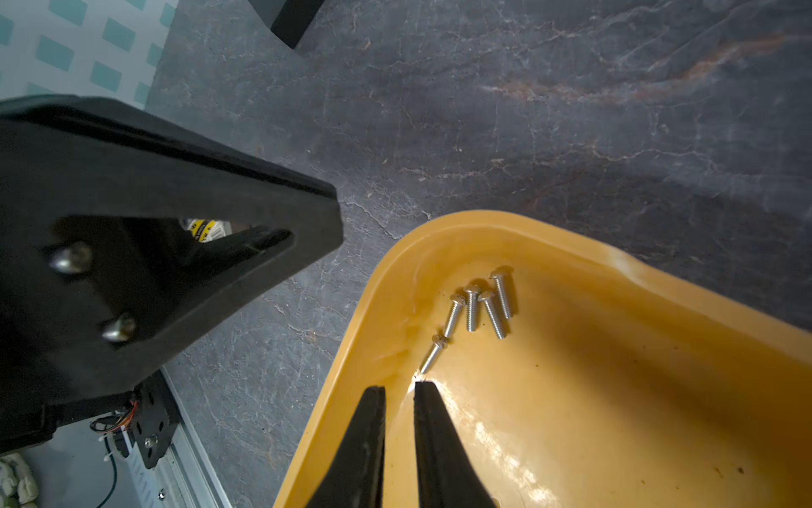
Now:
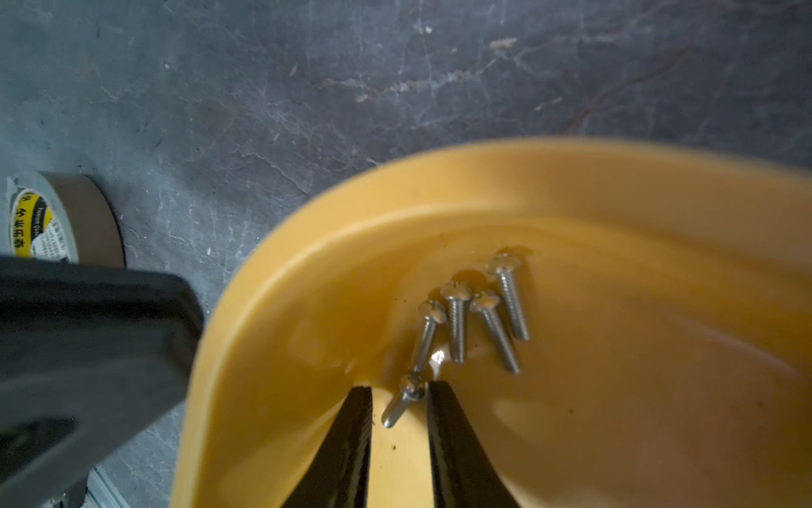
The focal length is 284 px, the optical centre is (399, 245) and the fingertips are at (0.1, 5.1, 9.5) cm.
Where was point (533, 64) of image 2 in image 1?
[511, 171]
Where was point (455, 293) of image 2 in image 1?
[471, 289]
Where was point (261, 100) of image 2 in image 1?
[364, 175]
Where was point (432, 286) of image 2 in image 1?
[459, 286]
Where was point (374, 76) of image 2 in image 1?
[430, 169]
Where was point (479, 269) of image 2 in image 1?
[485, 278]
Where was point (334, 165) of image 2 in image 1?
[402, 213]
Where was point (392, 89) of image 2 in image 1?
[439, 176]
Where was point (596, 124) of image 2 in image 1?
[541, 202]
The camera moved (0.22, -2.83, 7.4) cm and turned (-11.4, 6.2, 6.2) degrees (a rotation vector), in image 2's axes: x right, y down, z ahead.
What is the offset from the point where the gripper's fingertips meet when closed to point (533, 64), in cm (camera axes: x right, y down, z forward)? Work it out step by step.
In image 1: (511, 171)
Lens distortion: small
Without the rotation = (511, 171) rotated by (11.4, -6.2, -6.2) degrees = (472, 100)
Shift in x = 472 - 533 = -61 px
Pixels from centre = 472 - 399 = 73 px
Depth = (focal length × move right - pixels from centre × move ahead) / shift = (284 × 0.22 - 73 × 7.4) / (-61) = (62.48 - 540.2) / (-61) = -477.72 / (-61) = 7.8 cm
Right of the camera ≈ 3.7 cm
Down from the camera ≈ -4.7 cm
Offset = (right, down, depth) - fingertips = (3.7, -4.7, 7.8) - (0.1, 5.1, 9.5) = (3.6, -9.8, -1.7) cm
Between the fingers? no
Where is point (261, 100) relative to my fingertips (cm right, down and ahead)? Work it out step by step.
In image 1: (364, 175)
Lens distortion: small
Without the rotation = (364, 175) rotated by (11.4, -6.2, -6.2) degrees = (317, 115)
Shift in x = 317 - 261 = 56 px
Pixels from centre = 317 - 399 = -82 px
Depth = (focal length × move right - pixels from centre × move ahead) / shift = (284 × 0.22 - (-82) × 7.4) / 56 = (62.48 - (-606.8)) / 56 = 669.28 / 56 = 12.0 cm
Right of the camera ≈ -5.8 cm
Down from the camera ≈ -5.7 cm
Offset = (right, down, depth) - fingertips = (-5.8, -5.7, 12.0) - (0.1, 5.1, 9.5) = (-5.9, -10.8, 2.5) cm
Between the fingers? no
